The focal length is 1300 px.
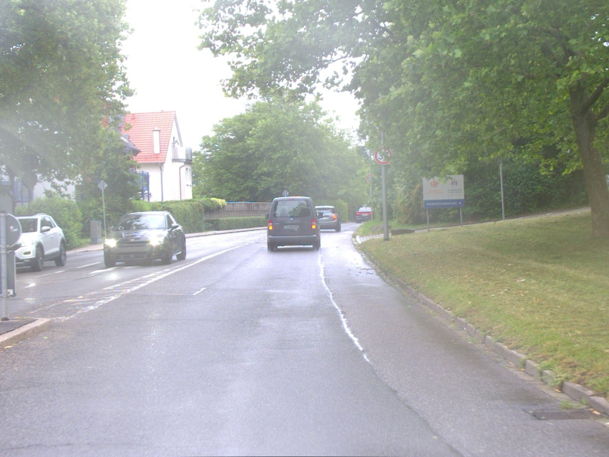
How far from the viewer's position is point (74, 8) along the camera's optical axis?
39.3 m

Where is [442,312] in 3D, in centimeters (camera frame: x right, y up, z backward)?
(192, -117, -1821)

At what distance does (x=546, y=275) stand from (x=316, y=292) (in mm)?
4137

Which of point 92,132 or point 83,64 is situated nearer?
point 83,64

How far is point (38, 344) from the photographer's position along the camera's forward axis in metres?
14.1

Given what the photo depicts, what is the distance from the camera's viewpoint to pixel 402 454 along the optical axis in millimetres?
8129

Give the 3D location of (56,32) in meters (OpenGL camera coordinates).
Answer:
(-6.95, 5.45, -36.43)

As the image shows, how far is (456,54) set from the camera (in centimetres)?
2128

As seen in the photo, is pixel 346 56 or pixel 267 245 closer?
pixel 346 56

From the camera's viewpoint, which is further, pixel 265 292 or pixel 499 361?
pixel 265 292

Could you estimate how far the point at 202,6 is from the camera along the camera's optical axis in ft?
96.5

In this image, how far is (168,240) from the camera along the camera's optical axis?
35138 mm

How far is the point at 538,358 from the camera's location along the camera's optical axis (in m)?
12.4

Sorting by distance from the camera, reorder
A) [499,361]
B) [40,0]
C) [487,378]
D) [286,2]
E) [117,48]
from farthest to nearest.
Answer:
[117,48] → [40,0] → [286,2] → [499,361] → [487,378]

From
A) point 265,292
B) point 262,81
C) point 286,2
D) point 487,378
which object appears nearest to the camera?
point 487,378

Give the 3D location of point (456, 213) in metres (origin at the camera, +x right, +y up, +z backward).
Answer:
(6.66, 0.67, -57.47)

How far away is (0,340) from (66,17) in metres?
23.4

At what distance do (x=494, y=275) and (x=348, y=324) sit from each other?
19.7 feet

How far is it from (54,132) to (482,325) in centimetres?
3207

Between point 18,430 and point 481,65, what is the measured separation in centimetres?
1844

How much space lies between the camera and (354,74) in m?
29.1

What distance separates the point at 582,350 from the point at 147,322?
6.75 metres

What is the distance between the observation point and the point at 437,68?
2166 cm
